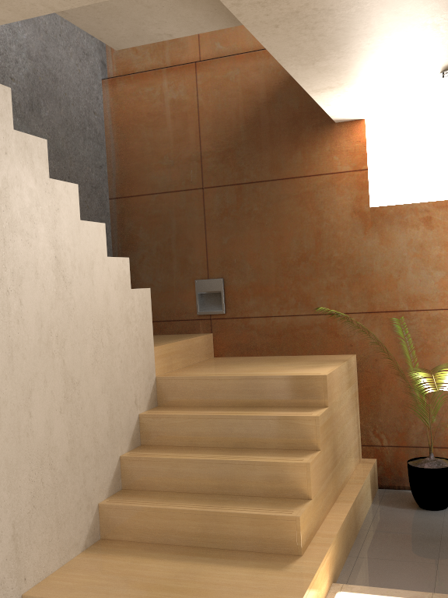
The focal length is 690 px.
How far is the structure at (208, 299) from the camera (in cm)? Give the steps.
Opposite edges: (210, 278), (210, 315)
True size ≈ 27.0 cm
Size in the image = 315 - 278 = 37 px
Depth = focal length * true size / size in the image = 690 * 27.0 / 37 = 503.5 cm
